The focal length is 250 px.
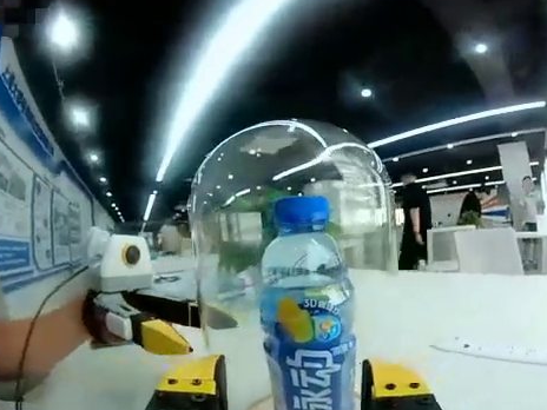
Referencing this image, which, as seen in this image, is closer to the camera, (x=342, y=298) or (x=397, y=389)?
(x=397, y=389)

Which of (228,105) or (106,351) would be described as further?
(228,105)

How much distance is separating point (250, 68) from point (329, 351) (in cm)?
289.1

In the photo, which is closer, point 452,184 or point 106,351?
point 106,351

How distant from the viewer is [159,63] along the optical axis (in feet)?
7.002

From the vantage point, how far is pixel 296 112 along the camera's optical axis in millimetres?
3363

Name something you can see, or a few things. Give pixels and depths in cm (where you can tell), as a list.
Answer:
- table (509,354)
- Mizone bottle (309,338): 13.3 cm

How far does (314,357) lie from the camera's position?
13.1 cm

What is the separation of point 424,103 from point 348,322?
377.1cm

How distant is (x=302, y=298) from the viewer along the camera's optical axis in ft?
0.461

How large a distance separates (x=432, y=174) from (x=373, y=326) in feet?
17.945

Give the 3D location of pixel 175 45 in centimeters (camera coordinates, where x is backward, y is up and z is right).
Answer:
(-196.3, 160.7, -99.3)

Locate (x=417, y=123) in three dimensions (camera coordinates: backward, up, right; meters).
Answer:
(-3.327, 1.379, 2.220)

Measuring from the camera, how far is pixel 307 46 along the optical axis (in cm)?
220.4

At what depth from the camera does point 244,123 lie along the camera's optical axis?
351.9 centimetres

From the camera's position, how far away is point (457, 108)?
279.3 cm

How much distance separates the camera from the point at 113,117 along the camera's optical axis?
108.20 inches

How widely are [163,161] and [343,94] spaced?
311.3 centimetres
